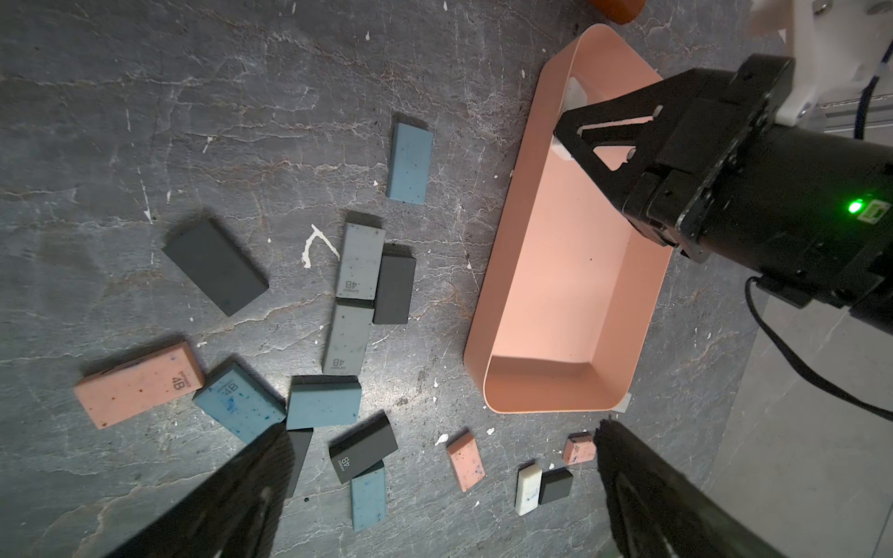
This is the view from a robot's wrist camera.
Q: In a depth map coloured red for near and blue for far, would the blue eraser at pixel (410, 144) be bluer than the white eraser at pixel (531, 473)?
A: no
Q: First claim: the white eraser at pixel (531, 473) is not nearer the camera than the blue eraser at pixel (410, 144). Second claim: the blue eraser at pixel (410, 144) is not nearer the camera than the white eraser at pixel (531, 473). Which is mistaken, the second claim or the first claim?
A: the second claim
